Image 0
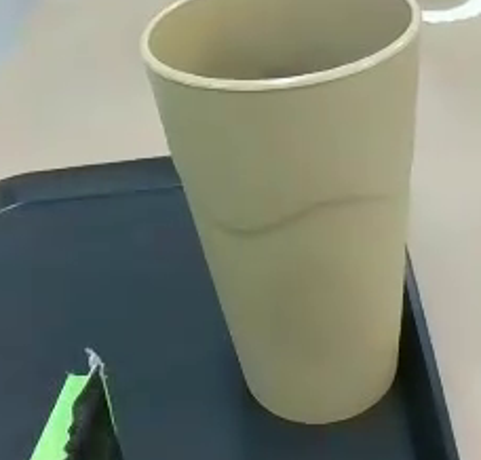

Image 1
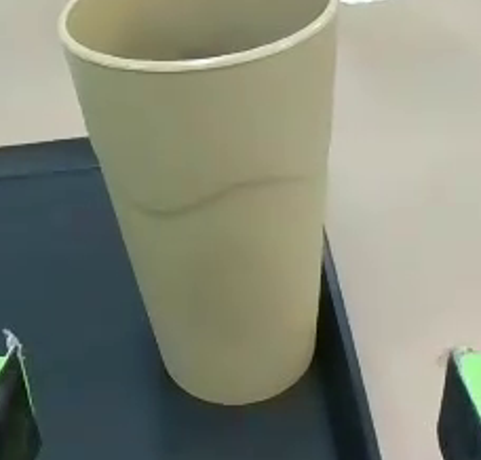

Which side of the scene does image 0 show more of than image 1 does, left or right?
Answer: left
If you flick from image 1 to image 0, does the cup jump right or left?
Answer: right
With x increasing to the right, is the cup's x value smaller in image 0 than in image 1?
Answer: no
